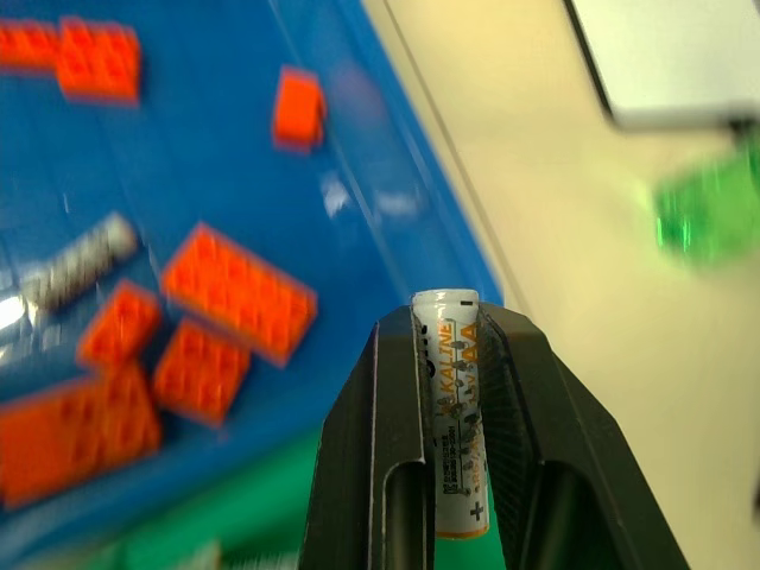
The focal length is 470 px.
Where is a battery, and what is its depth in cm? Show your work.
Position in the image: (451, 416)
Edges: (445, 290), (457, 538)
Apparent span = √((457 - 445)² + (538 - 290)²) = 248 px
Actual span ≈ 4.7 cm
Depth = focal length × actual span / apparent span = 470 × 4.7 / 248 = 8.9 cm
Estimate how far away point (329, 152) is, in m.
0.24
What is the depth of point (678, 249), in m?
0.28
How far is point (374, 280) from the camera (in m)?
0.23
